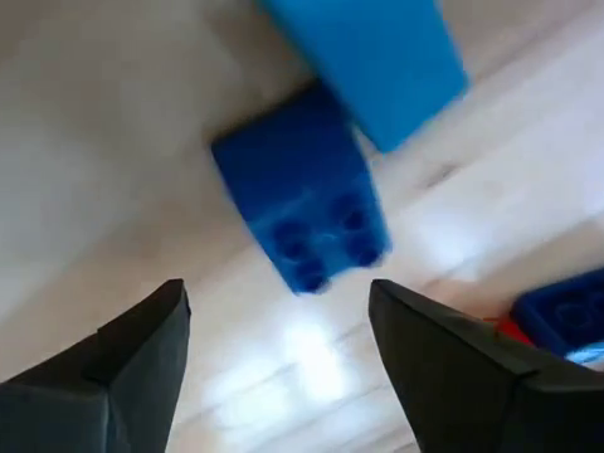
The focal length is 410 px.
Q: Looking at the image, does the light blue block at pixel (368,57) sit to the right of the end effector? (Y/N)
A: Y
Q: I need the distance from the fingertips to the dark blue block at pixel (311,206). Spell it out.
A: three centimetres
